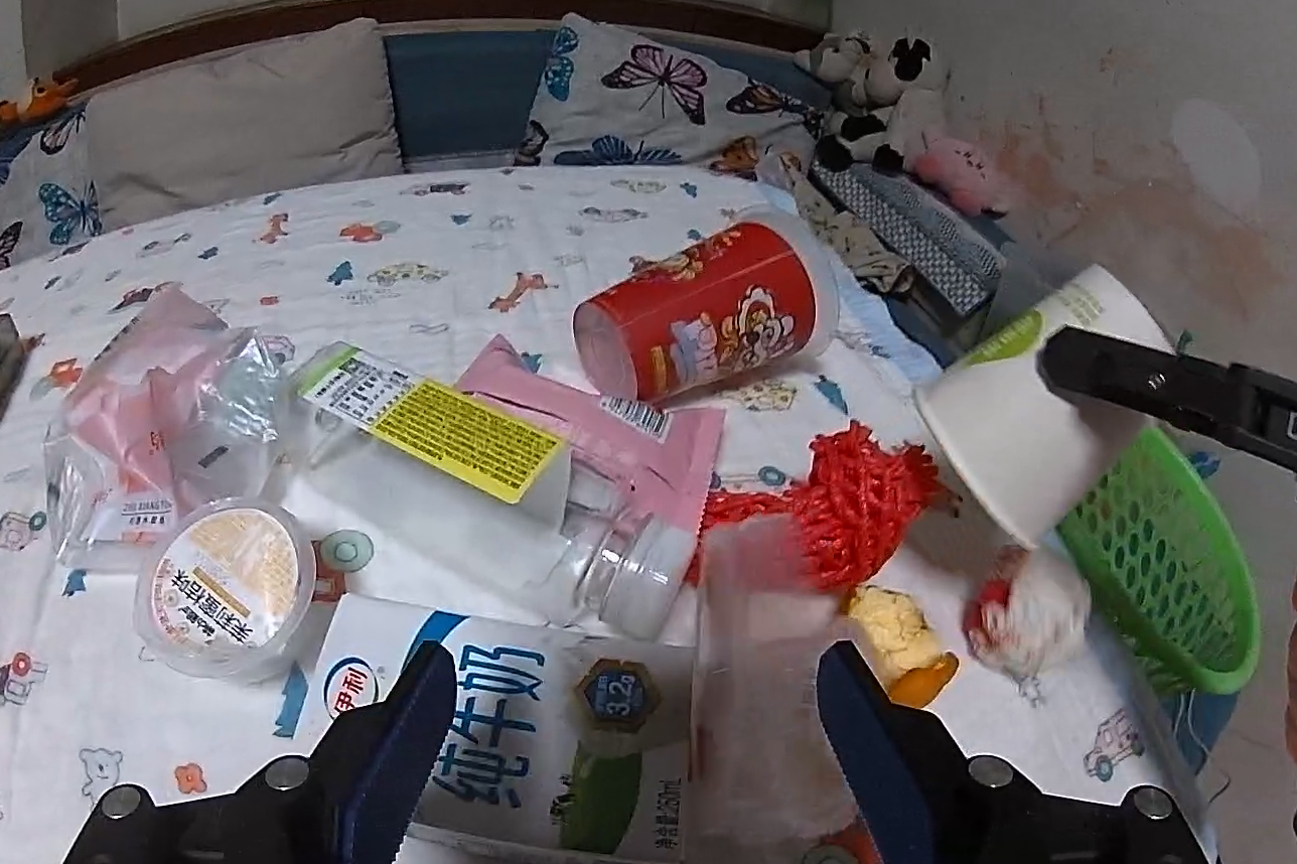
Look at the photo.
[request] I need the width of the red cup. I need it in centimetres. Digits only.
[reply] 6.6
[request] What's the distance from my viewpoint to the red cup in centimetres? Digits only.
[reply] 27.8
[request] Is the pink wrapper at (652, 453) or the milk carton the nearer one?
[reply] milk carton
